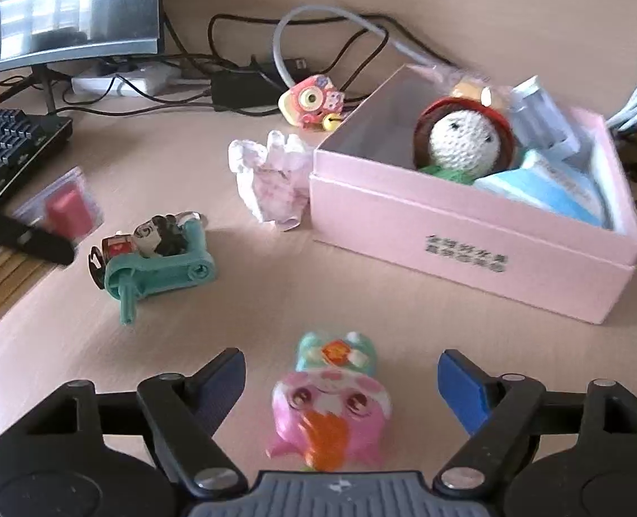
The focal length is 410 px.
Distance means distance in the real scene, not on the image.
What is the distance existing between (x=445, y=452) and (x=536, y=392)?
11.0cm

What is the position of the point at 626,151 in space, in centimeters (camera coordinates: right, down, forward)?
(32.7, -11.5, 34.8)

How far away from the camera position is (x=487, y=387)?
0.10 m

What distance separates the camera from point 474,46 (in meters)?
0.38

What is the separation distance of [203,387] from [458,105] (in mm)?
268

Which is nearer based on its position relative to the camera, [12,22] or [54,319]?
[54,319]

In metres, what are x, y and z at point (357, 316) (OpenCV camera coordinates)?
(0.022, 0.033, 0.235)

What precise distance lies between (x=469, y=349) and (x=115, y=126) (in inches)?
17.22

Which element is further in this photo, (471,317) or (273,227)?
(273,227)

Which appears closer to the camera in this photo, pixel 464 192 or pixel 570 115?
pixel 464 192

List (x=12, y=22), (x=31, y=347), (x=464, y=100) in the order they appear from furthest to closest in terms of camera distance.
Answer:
(x=12, y=22) > (x=464, y=100) > (x=31, y=347)

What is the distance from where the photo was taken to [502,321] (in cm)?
22.9

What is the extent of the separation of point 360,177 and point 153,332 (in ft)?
0.49

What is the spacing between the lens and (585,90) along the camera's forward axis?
35.2 cm

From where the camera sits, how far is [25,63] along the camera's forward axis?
419mm

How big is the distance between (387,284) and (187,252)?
124mm

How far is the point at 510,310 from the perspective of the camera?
0.23m

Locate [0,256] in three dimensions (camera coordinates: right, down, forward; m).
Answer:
(-0.169, -0.001, 0.175)

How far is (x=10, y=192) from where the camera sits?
13.09 inches

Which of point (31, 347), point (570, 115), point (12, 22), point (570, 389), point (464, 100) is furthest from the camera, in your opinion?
point (12, 22)

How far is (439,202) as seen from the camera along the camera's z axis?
221 mm

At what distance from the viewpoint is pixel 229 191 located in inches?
12.87

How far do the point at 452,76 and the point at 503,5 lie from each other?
112mm
